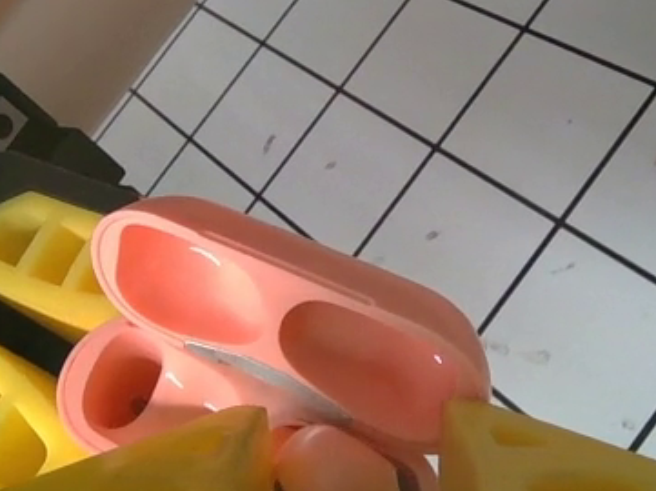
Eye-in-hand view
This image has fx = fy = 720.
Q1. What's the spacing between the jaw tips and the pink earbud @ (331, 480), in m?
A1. 0.006

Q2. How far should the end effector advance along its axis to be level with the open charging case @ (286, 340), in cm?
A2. 0.9

